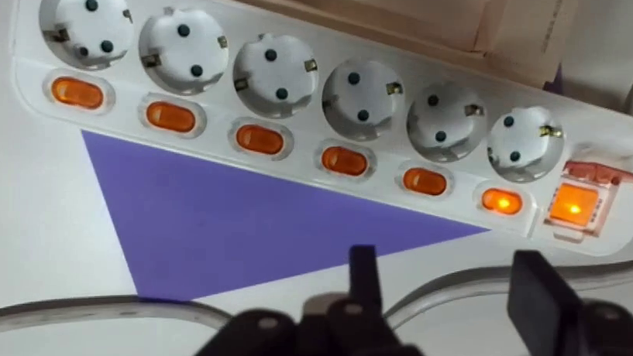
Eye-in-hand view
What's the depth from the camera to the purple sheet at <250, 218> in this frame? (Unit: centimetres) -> 32.0 centimetres or so.
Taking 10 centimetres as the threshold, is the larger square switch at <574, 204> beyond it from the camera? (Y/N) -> Y
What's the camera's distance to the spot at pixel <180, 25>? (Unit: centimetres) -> Roughly 27.8 centimetres.
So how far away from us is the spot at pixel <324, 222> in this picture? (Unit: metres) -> That's 0.323 metres.
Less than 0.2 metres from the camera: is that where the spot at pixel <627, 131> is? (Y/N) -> N
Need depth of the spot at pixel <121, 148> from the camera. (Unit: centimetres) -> About 30.9 centimetres from the camera.
